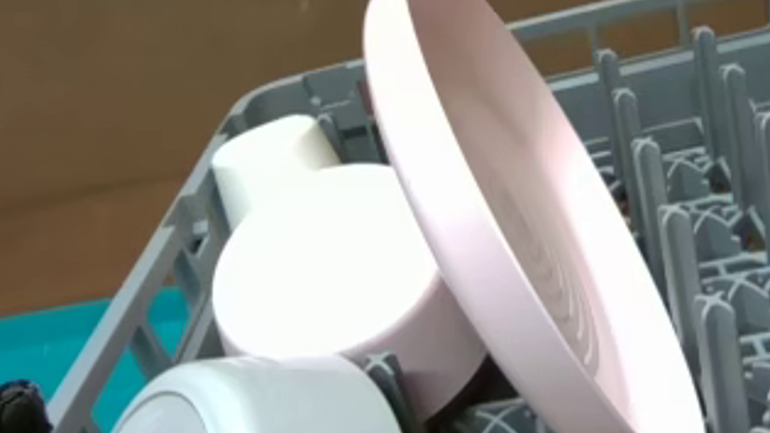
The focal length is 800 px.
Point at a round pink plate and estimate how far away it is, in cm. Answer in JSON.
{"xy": [475, 79], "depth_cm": 31.3}
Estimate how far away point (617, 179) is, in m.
0.45
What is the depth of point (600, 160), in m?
0.48
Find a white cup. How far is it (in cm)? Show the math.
Pixel: (279, 150)
Opposite edges: (218, 191), (318, 130)
Span in the image = √((318 − 218)² + (191 − 130)²) = 117 px
True span ≈ 5.7 cm
Depth = focal length × true span ÷ span in the image = 800 × 5.7 ÷ 117 = 39.0 cm
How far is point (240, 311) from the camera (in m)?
0.30
